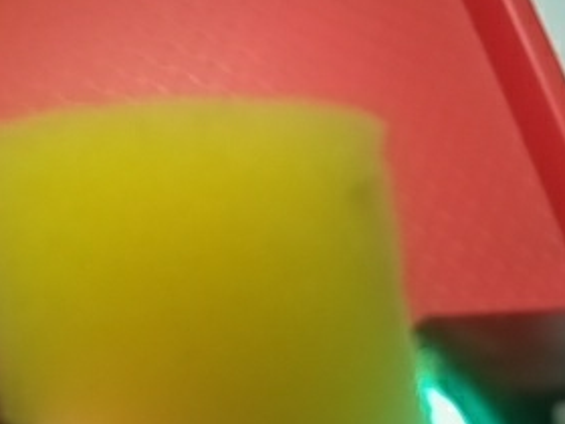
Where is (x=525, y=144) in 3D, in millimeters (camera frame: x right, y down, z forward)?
(96, -26, 263)

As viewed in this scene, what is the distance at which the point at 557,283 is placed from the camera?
261mm

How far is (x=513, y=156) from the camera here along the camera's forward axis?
0.860 ft

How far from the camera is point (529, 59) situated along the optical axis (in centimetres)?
24.8

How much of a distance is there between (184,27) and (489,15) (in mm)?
117

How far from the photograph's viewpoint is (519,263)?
0.851 feet

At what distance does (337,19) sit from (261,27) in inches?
1.19

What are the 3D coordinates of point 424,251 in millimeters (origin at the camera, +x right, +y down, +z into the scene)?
(54, 15, 255)

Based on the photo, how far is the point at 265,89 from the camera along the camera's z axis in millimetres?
250

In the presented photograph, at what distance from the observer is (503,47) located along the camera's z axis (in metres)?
0.26

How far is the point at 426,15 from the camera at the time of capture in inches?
10.28

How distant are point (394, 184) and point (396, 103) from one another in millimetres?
31

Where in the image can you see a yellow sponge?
(176, 334)

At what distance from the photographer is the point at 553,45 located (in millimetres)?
251
